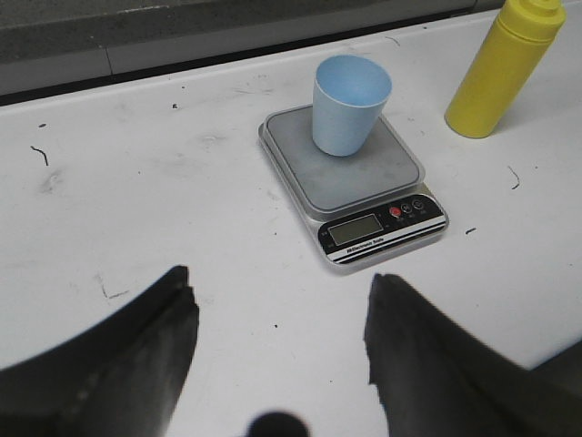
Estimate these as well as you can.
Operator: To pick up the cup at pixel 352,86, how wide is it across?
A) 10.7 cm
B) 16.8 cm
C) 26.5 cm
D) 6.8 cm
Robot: D
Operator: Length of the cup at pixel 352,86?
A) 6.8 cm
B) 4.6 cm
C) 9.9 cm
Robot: C
